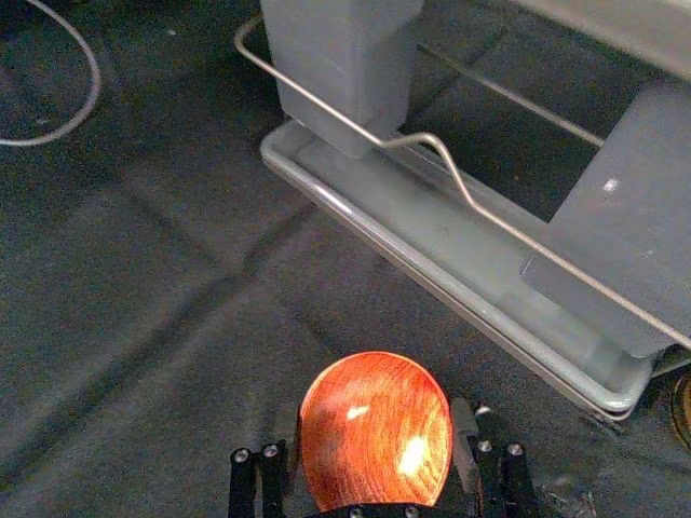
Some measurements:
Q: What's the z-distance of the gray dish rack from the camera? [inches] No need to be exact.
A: Close to 9 in.
